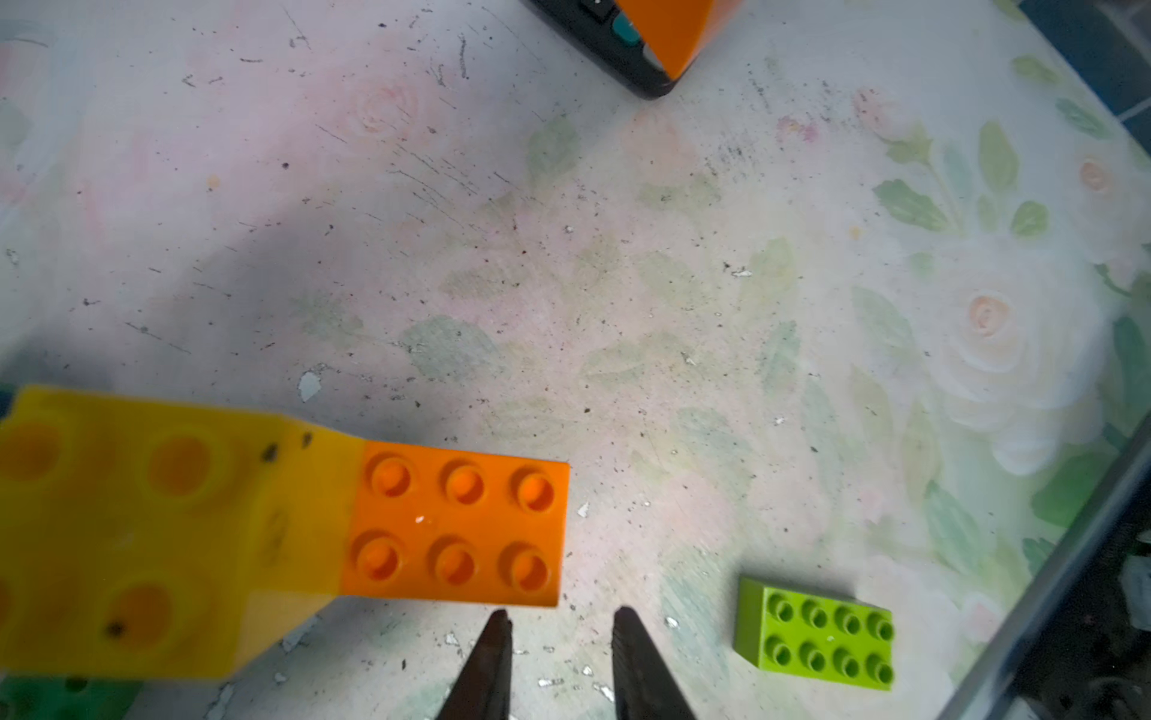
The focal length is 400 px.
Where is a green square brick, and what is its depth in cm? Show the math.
Pixel: (809, 636)
Opposite edges: (737, 620), (891, 648)
Size in pixels = sqrt((891 - 737)^2 + (648 - 620)^2) = 157 px
Physical size: about 6.6 cm
Distance from the camera = focal length * physical size / size in pixels = 400 * 6.6 / 157 = 16.8 cm
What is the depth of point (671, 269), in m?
0.216
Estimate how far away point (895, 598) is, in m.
0.202
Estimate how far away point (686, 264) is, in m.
0.218
